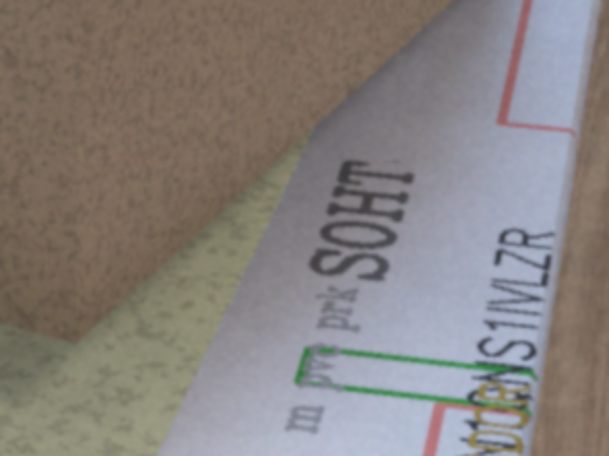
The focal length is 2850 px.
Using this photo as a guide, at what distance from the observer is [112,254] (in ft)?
2.87

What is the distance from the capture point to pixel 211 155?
932 millimetres

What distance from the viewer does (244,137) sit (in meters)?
0.95

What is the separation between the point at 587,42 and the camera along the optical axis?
109.9cm

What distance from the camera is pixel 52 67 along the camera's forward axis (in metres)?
0.83

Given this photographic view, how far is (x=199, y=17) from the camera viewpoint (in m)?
0.90

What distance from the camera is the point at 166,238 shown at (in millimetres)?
912
